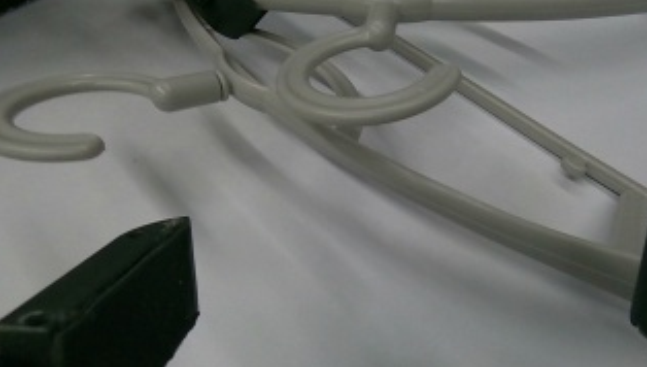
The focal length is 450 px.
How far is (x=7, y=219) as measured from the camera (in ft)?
0.72

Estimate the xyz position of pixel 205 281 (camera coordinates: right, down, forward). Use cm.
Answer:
(-4.6, 3.9, 18.1)

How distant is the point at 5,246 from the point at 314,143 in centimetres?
14.3

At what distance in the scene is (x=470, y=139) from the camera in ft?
0.66

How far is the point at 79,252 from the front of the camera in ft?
0.66

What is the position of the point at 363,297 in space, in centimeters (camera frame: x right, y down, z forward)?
(1.5, 4.2, 16.4)

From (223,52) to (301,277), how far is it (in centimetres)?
14.4

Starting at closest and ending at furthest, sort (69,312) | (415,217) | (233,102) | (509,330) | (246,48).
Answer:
(69,312) < (509,330) < (415,217) < (233,102) < (246,48)

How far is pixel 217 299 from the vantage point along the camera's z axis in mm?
175

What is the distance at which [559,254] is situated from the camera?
0.16 m

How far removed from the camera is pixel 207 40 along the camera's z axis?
10.40 inches

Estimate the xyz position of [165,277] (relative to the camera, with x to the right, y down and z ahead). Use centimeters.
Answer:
(-2.5, 1.5, 7.4)

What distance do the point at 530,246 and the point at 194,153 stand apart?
0.517 feet

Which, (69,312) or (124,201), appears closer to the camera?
(69,312)

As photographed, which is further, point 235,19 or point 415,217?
point 235,19

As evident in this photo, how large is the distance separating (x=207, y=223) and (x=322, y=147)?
6.1 cm

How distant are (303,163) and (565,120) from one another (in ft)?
0.40

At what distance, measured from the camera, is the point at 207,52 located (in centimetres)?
26.5

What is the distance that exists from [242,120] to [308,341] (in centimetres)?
12.0

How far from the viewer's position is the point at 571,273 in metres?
0.15

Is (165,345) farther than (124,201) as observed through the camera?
No

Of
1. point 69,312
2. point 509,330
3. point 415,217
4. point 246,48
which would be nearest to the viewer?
point 69,312

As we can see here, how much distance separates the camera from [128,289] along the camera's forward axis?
6.6 cm
